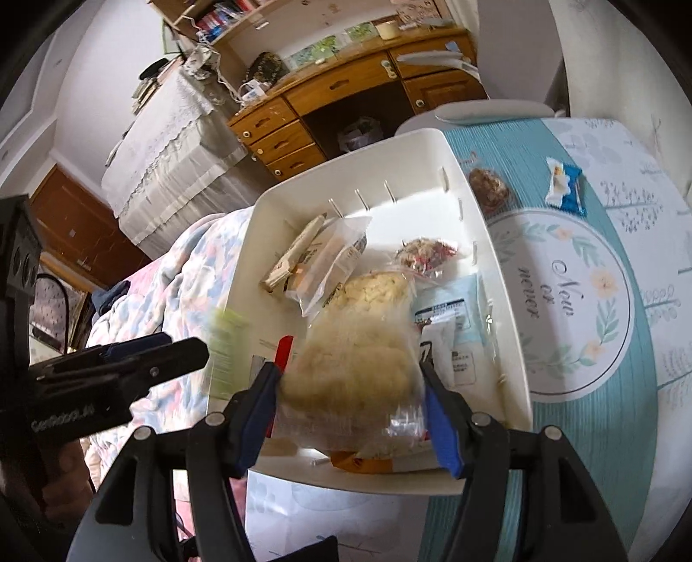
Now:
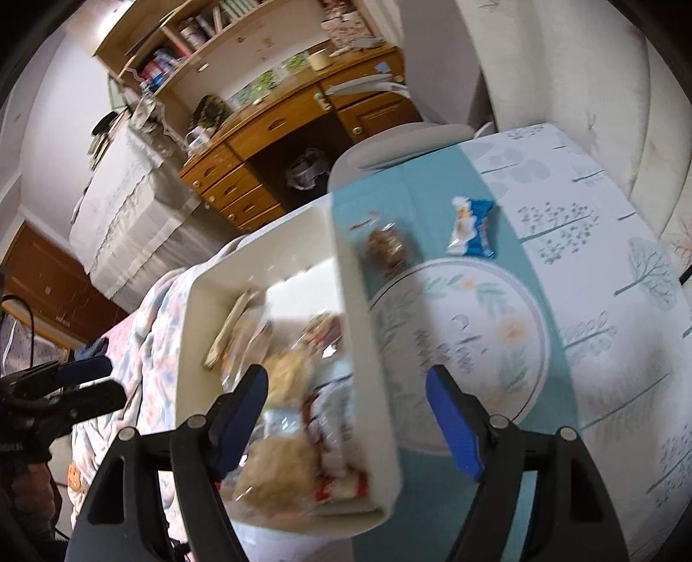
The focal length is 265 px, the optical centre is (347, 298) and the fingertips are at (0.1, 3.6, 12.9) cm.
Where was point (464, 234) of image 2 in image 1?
[560, 189]
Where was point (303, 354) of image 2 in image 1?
[405, 274]
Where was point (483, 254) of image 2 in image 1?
[576, 210]
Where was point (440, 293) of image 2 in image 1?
[540, 238]
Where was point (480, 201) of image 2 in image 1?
[570, 166]
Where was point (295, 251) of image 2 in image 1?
[387, 177]
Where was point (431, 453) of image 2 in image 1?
[541, 400]
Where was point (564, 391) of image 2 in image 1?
[646, 348]
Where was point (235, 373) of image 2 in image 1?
[312, 292]
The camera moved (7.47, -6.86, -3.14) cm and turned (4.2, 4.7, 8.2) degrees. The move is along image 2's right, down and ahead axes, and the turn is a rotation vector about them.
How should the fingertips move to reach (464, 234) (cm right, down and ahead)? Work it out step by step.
Match in image 1: (560, 189)
Lens distortion: too large to triangulate
Depth ≈ 26.6 cm
Right of the camera ≈ 12.9 cm
Down from the camera ≈ -7.0 cm
From the fingertips = (right, down, depth) - fingertips = (12.9, -7.0, 26.6) - (0.1, 3.6, 12.9) = (12.8, -10.6, 13.7) cm
Between the fingers? no
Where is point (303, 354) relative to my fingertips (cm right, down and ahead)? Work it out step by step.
Match in image 1: (405, 274)
Lens distortion: small
With the camera's turn undone = (405, 274) rotated by (-4.2, -4.7, -8.2) degrees = (380, 287)
Parallax in x = 380 - 303 = 77 px
Pixels from centre = 380 - 347 = 33 px
Depth = (focal length * move right - pixels from centre * move ahead) / parallax = (265 * 7.47 - 33 * (-3.14)) / 77 = (1979.55 - (-103.62)) / 77 = 2083.17 / 77 = 27.1 cm
Right of the camera ≈ -4.6 cm
Down from the camera ≈ 5.8 cm
From the fingertips = (right, down, depth) - fingertips = (-4.6, 5.8, 27.1) - (0.1, 3.6, 12.9) = (-4.7, 2.2, 14.2) cm
Between the fingers? no
